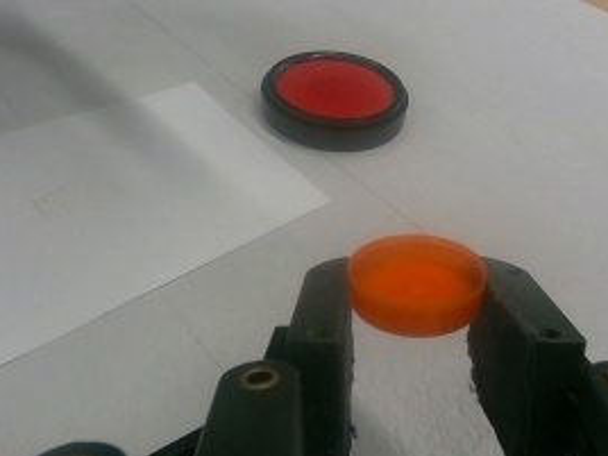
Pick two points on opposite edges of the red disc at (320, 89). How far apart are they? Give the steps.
True size: about 5.4 cm
Edges: (277, 89), (393, 89)
Size in the image = 393 - 277 = 116 px
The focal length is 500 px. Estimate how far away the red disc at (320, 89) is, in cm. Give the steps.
Distance = focal length * true size / size in the image = 500 * 5.4 / 116 = 23.3 cm
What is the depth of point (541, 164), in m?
0.232
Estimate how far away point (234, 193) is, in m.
0.193
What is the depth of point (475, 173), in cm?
22.0
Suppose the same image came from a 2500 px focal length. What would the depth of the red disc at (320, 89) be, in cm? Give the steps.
Distance = focal length * true size / size in the image = 2500 * 5.4 / 116 = 116.4 cm
